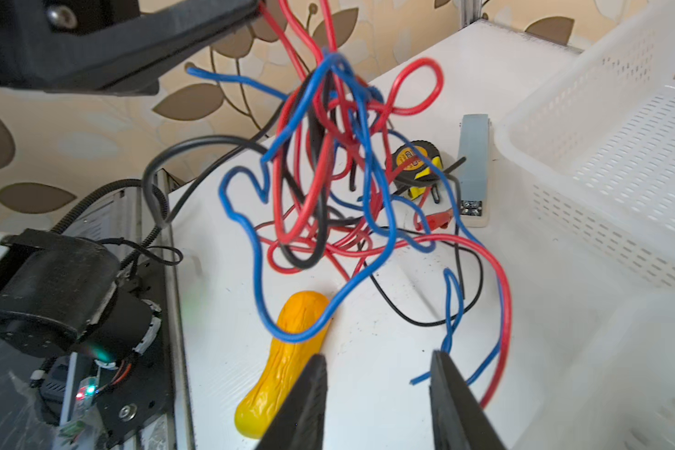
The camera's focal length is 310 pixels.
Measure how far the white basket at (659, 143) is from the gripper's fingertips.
44.3 cm from the fingertips.
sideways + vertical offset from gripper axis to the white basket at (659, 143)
Go 33.6 cm to the right and 2.7 cm down.
